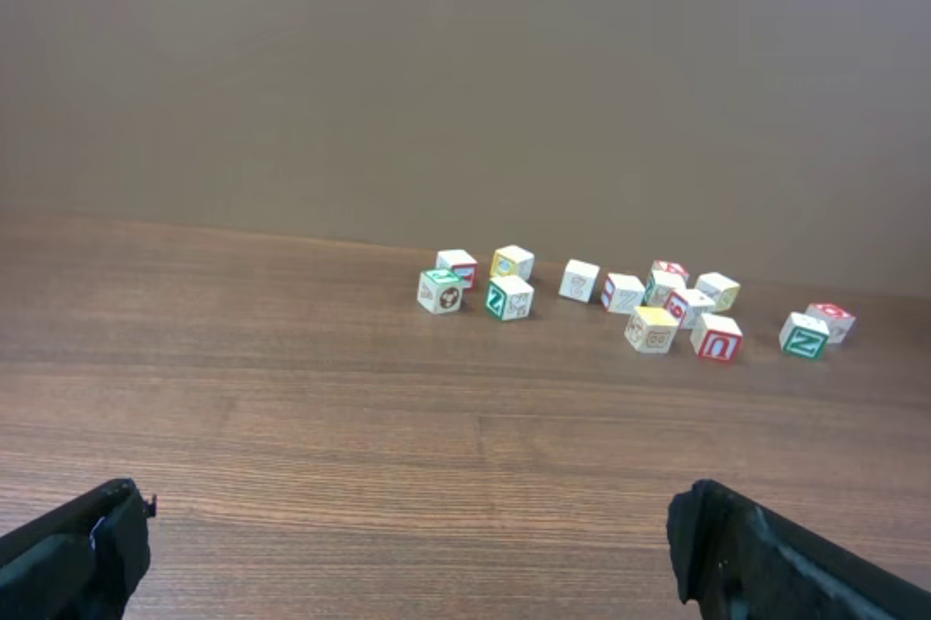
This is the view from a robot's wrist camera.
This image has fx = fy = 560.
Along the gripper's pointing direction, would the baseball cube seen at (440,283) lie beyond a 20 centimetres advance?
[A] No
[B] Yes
B
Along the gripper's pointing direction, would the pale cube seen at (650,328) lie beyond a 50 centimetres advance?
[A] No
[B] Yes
A
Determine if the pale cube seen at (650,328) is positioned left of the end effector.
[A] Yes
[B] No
B
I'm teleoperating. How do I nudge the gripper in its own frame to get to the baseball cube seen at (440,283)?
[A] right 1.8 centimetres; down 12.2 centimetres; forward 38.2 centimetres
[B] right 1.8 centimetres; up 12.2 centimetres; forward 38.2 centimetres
A
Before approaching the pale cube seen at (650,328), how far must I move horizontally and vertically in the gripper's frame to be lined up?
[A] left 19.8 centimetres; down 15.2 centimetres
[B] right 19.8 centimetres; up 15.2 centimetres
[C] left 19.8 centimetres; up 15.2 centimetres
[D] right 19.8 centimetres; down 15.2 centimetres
D
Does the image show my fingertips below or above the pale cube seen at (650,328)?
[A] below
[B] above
A
